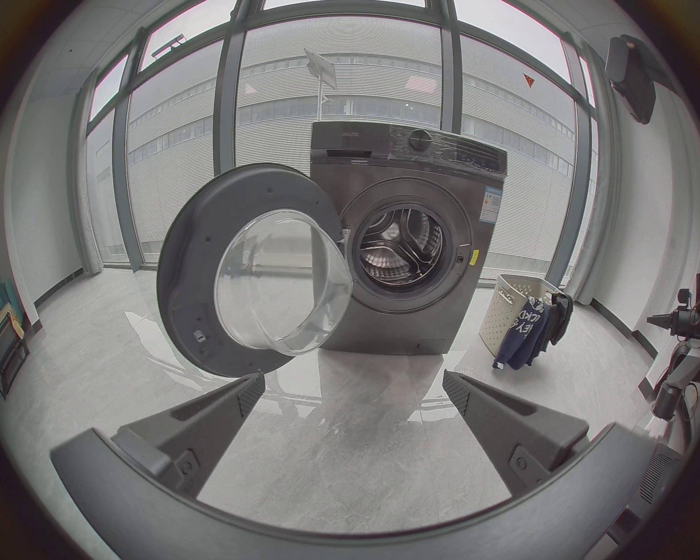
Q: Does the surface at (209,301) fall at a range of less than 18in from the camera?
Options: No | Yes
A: Yes
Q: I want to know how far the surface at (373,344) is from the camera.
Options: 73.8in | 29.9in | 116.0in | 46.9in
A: 29.9in
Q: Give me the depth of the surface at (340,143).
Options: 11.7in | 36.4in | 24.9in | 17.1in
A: 17.1in
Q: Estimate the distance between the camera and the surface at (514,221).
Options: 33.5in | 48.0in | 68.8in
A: 48.0in
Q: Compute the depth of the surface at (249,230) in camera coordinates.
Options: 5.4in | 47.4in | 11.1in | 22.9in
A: 11.1in
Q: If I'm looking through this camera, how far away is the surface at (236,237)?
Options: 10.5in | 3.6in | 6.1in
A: 10.5in
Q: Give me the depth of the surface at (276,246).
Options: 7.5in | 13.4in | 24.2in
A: 13.4in
